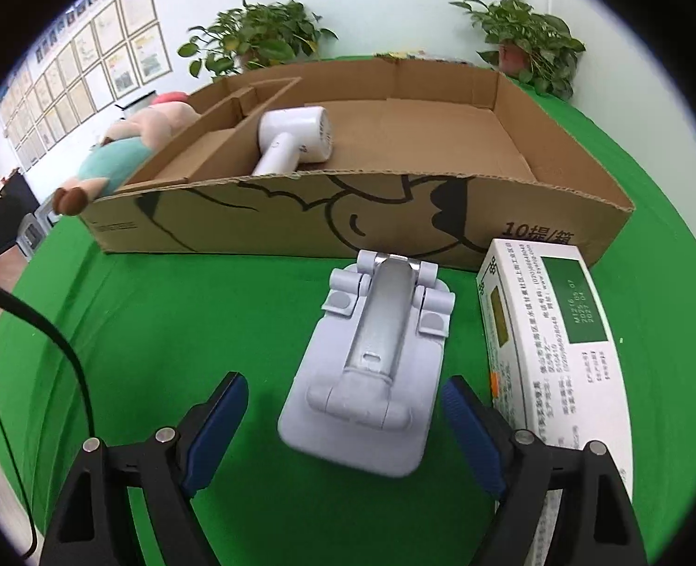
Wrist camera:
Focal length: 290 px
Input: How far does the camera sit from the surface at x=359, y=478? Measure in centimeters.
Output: 10.9cm from the camera.
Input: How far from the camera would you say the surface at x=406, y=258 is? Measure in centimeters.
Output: About 15.4cm.
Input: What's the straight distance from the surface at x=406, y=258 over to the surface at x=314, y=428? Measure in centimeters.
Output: It comes to 9.9cm.
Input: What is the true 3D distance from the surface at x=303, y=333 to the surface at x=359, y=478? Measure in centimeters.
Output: Roughly 8.5cm in a straight line.
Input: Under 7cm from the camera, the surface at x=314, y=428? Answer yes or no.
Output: no
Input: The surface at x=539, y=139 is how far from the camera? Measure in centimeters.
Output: Maybe 20.9cm.
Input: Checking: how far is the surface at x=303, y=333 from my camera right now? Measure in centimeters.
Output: Looks like 15.9cm.
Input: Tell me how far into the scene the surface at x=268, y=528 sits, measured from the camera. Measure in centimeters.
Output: Estimated at 9.3cm.
